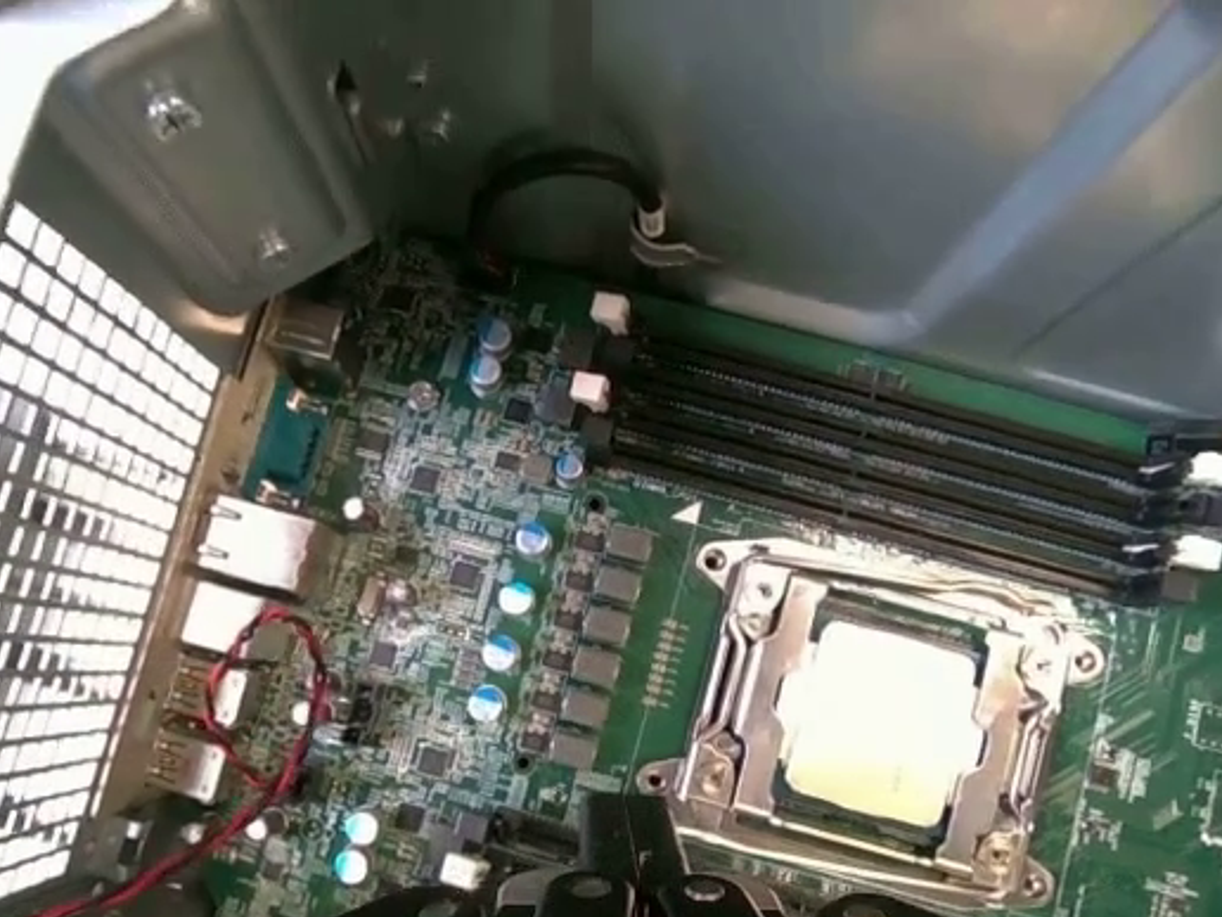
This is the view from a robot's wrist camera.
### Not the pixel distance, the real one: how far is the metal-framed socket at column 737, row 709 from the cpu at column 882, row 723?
The distance of the metal-framed socket at column 737, row 709 from the cpu at column 882, row 723 is about 3.4 centimeters.

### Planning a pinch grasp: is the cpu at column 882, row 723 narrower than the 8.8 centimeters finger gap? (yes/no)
yes

